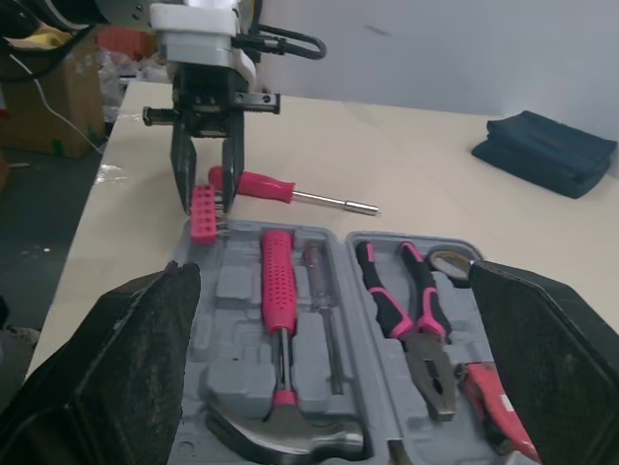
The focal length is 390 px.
<question>Which is farther out, the pink-handled screwdriver near <289, 191> or pixel <303, 312>? Answer in JSON.</question>
<answer>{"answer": "pink-handled screwdriver near <289, 191>"}</answer>
<question>Tell me the distance between the camera and pixel <500, 337>. Give it in inches. Answer in JSON.</question>
<answer>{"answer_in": 3.3}</answer>
<question>Tell me if pixel <543, 347> is nearer to the camera than 3.5 in. Answer in JSON.</question>
<answer>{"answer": true}</answer>
